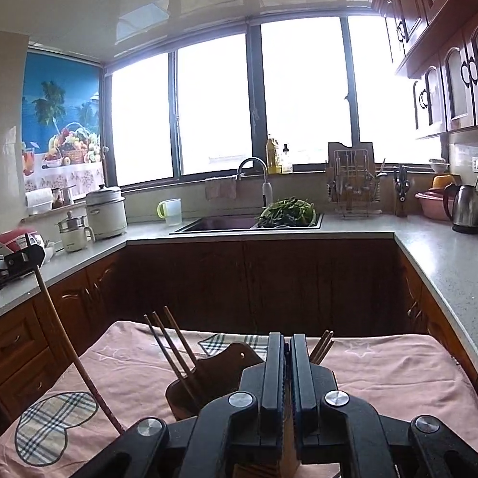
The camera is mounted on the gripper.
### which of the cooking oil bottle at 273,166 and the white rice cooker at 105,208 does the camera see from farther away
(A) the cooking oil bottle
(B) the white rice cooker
(A) the cooking oil bottle

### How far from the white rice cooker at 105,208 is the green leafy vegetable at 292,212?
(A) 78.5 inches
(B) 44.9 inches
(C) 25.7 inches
(B) 44.9 inches

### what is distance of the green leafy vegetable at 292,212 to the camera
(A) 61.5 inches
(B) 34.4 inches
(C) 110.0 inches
(A) 61.5 inches

